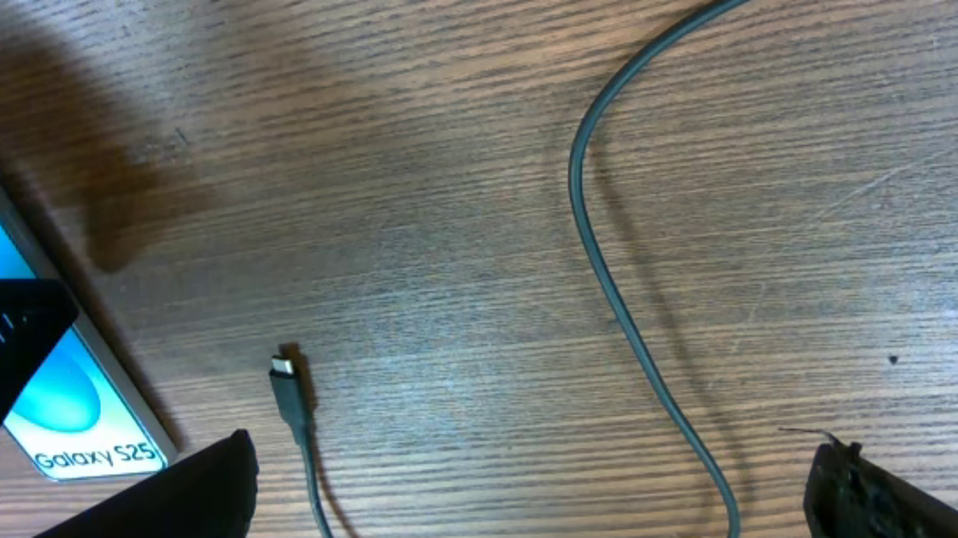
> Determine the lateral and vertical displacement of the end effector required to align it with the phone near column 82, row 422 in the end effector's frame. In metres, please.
Left by 0.184 metres, down by 0.085 metres.
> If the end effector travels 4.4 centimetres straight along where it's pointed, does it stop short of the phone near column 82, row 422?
Yes.
